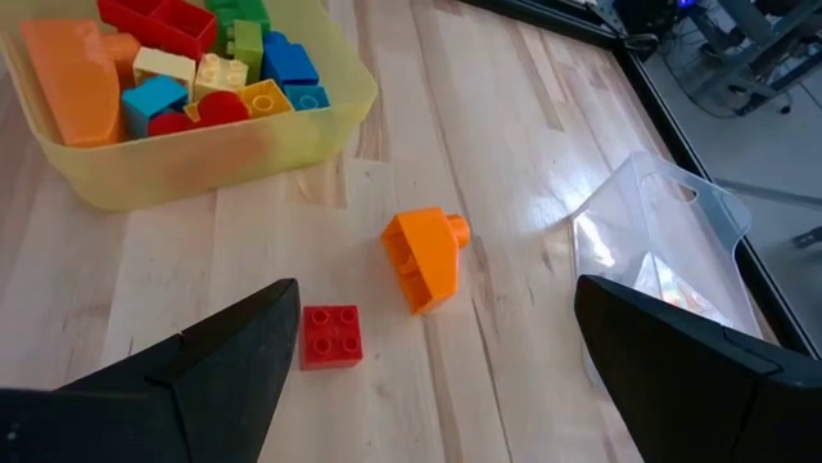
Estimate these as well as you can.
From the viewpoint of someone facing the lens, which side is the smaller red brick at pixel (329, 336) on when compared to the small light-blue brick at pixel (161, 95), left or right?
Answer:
left
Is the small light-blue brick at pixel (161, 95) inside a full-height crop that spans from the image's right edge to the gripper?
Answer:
no
